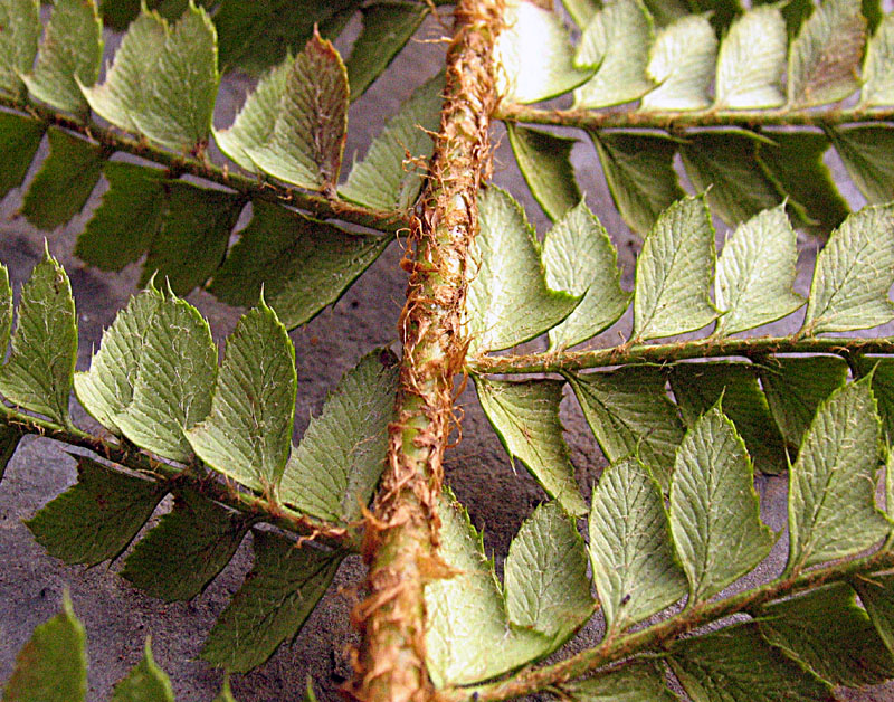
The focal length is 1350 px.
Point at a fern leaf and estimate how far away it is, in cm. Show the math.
Pixel: (716, 508)
Edges: (712, 409), (719, 590)
Apparent size = √((719 - 712)² + (590 - 409)²) = 181 px
True size ≈ 1.4 cm
Distance from the camera = focal length · true size / apparent size = 1350 · 1.4 / 181 = 10.4 cm
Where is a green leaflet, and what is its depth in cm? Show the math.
Pixel: (836, 481)
Edges: (820, 561), (858, 380)
Apparent size = √((858 - 820)² + (561 - 380)²) = 185 px
True size ≈ 1.4 cm
Distance from the camera = focal length · true size / apparent size = 1350 · 1.4 / 185 = 10.2 cm
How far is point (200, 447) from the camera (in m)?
0.105
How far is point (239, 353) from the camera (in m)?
0.107
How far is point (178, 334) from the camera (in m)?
0.109
